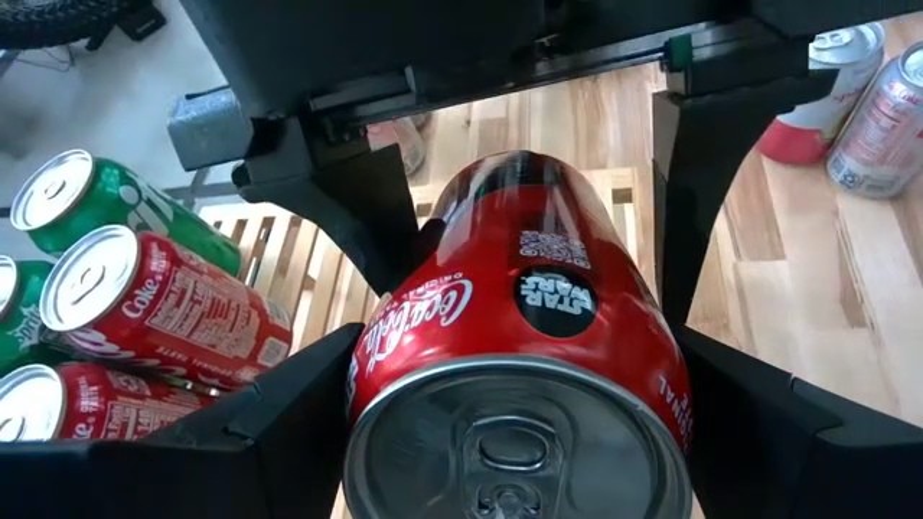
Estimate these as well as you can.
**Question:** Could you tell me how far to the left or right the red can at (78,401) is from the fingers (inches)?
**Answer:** Left 6.6 inches

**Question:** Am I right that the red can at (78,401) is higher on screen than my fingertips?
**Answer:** No

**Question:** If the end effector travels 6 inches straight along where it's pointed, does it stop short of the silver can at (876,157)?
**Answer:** Yes

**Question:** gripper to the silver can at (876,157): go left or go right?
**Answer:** Right

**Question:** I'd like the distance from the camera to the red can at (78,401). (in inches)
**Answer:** 7.4 inches

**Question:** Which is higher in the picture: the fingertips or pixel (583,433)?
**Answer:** The fingertips

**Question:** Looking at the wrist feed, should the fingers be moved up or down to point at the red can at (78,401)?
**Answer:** Down

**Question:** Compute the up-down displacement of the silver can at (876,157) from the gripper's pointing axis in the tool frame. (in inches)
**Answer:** Up 0.3 inches

